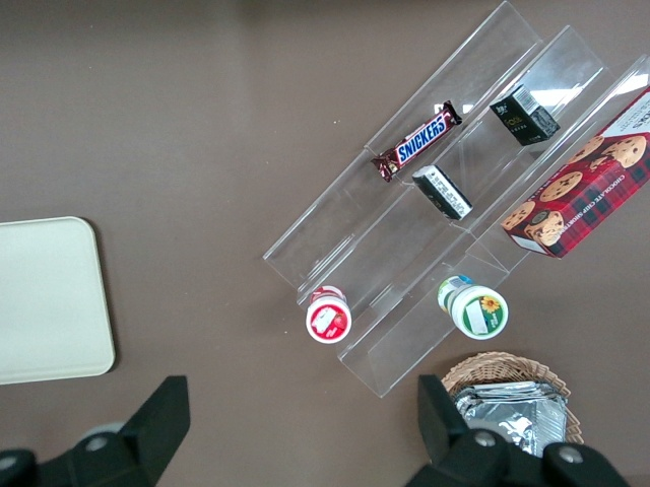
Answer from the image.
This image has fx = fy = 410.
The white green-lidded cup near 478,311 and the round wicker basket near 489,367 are 30.0 centimetres apart.
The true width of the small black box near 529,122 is 4.4 centimetres.
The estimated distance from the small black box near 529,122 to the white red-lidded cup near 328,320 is 31.6 centimetres.
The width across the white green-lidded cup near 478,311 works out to 4.8 centimetres.
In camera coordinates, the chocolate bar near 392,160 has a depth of 51.9 centimetres.
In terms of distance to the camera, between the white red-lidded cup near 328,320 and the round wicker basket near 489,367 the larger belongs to the round wicker basket.
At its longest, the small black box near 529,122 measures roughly 7.1 centimetres.
